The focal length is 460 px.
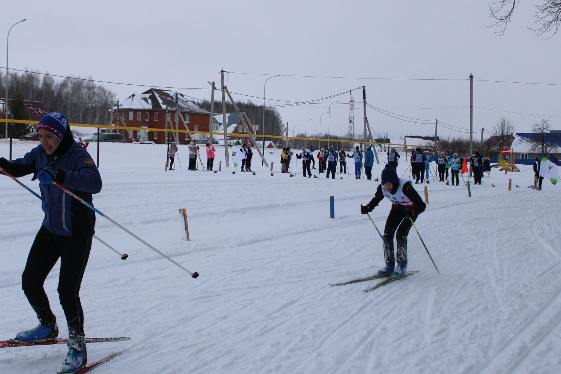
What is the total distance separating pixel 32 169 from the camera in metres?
3.55

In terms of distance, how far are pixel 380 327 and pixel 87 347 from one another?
286 centimetres

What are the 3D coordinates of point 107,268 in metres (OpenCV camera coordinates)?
(-2.59, 1.23, 6.77)

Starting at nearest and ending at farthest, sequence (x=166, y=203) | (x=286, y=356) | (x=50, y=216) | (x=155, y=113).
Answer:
(x=50, y=216) → (x=286, y=356) → (x=166, y=203) → (x=155, y=113)

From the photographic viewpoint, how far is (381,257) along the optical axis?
798cm

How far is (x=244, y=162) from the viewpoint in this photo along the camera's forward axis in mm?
24078

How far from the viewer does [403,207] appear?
649 centimetres

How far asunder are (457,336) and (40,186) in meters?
3.99

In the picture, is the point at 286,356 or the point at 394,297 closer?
the point at 286,356

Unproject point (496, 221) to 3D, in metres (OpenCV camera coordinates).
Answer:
(5.71, 0.91, 12.23)

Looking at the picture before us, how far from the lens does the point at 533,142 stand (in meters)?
73.7

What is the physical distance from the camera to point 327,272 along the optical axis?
6.88 m

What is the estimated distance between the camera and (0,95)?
6968 cm

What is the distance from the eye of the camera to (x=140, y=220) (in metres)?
10.7

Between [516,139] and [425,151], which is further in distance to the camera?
[516,139]

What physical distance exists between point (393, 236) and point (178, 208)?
272 inches

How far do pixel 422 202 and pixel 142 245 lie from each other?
501cm

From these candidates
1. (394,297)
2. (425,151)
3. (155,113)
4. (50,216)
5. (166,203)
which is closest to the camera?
(50,216)

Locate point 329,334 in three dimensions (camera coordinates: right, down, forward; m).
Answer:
(0.48, 1.46, 4.51)

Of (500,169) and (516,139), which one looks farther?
(516,139)

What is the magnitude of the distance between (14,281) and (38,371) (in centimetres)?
313

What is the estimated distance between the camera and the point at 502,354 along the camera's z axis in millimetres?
4115

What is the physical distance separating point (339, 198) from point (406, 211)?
10270mm
